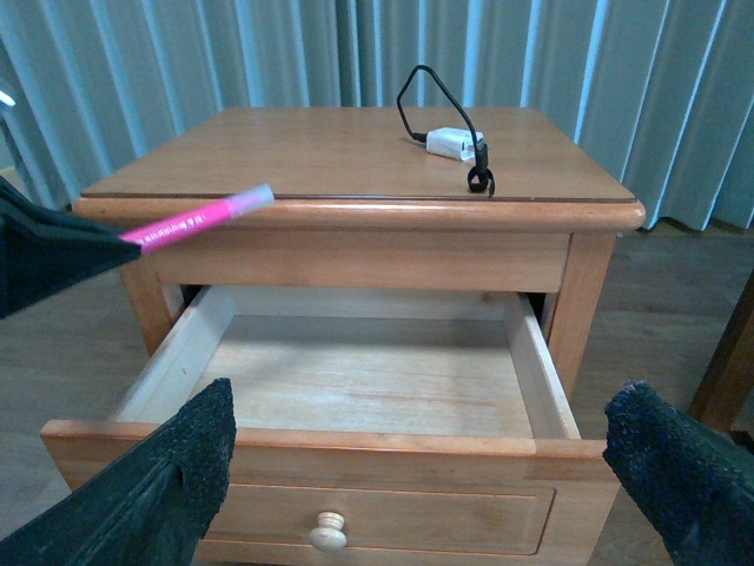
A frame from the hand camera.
Q: what sideways move puts the gripper in line with the drawer at (352, 441)?
A: About 0.9 inches left.
Q: From what the wrist cam shows, up or down to be dead-on the drawer at (352, 441)?
A: Down in the wrist-cam view.
Q: How far is the drawer at (352, 441) in front of your fingers, counting only the gripper's forward direction?
A: 4.9 inches along the approach axis.
Q: 3 inches forward along the gripper axis — would that still leave it short of the marker at (193, 219)? Yes or no?
A: Yes
Q: lateral offset of the marker at (193, 219) from the gripper fingers?
A: 4.2 inches left, approximately.
